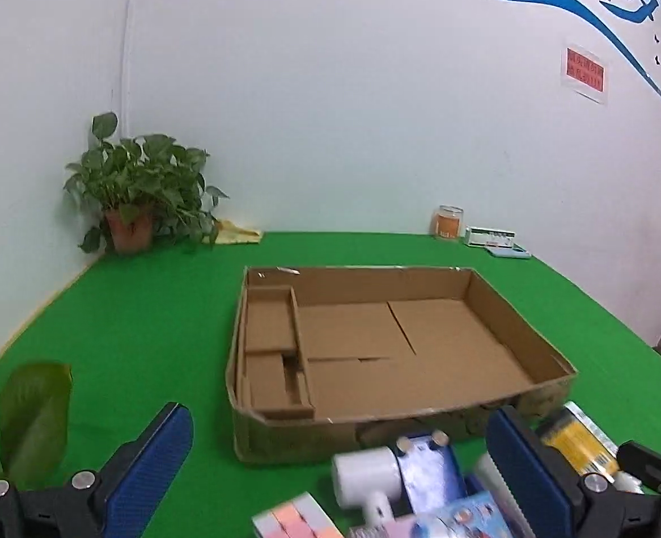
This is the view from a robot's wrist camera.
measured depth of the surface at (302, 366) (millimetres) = 380
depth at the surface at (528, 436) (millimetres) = 80
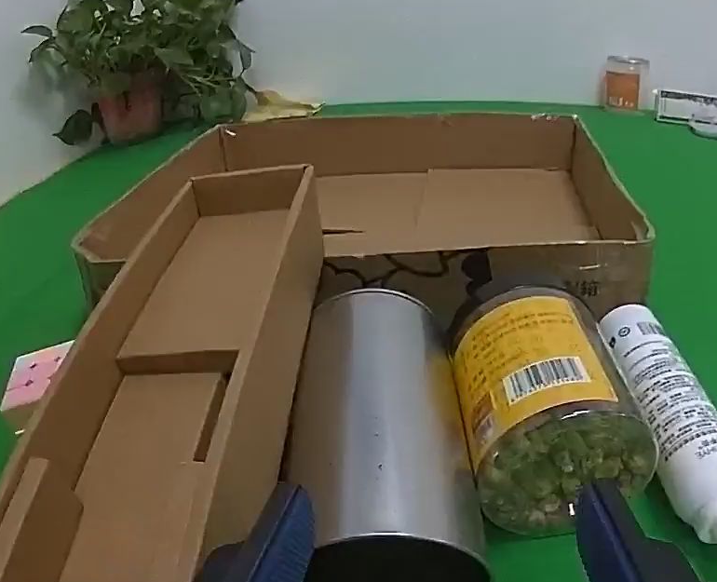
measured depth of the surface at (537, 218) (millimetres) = 552
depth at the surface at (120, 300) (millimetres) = 254
